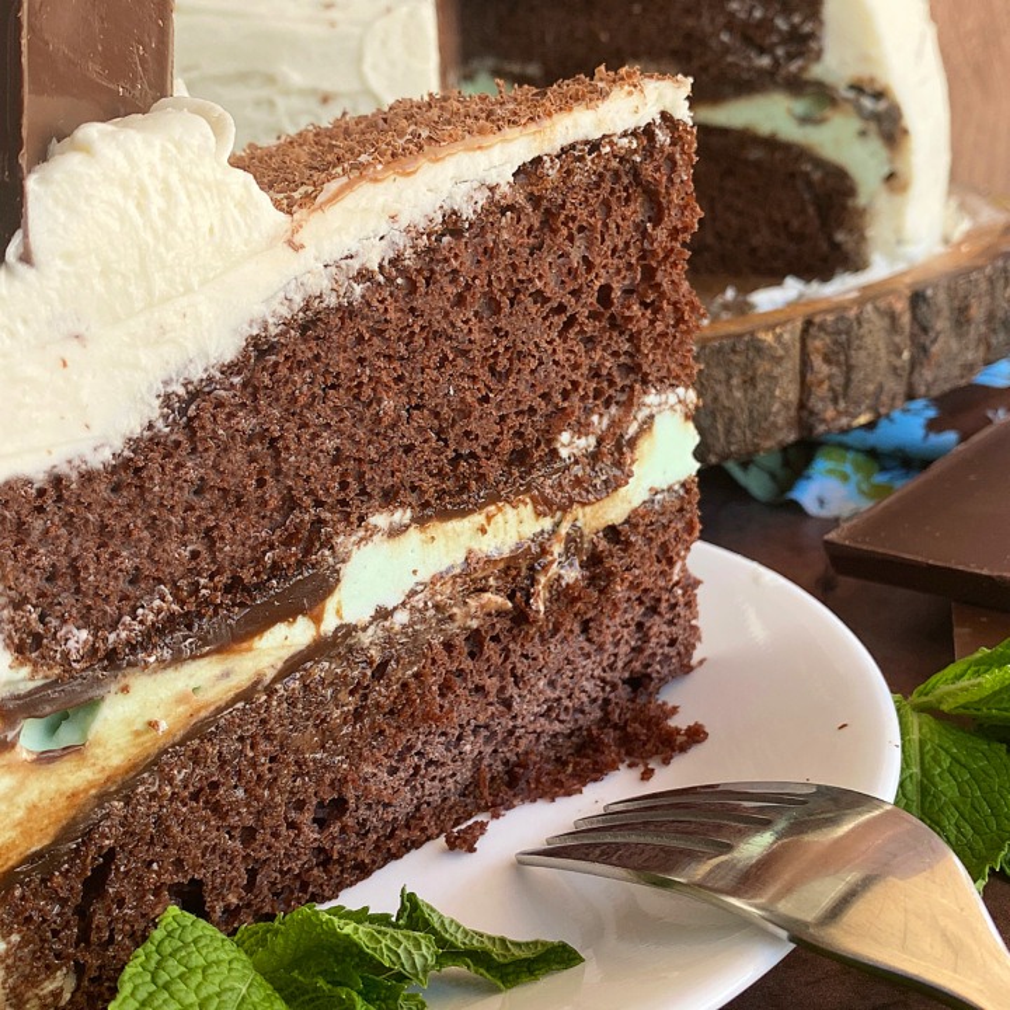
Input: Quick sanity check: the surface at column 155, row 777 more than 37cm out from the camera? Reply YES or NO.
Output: NO
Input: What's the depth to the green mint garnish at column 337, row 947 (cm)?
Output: It's roughly 27.3cm from the lens.
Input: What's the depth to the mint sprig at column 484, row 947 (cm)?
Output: The mint sprig at column 484, row 947 sits about 27.7cm away.
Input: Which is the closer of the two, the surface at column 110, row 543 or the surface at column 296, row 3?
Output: The surface at column 110, row 543 is closest.
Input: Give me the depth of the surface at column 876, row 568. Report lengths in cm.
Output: Around 36.1cm.
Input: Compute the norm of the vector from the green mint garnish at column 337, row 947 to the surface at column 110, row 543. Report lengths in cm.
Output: That's roughly 6.6cm.
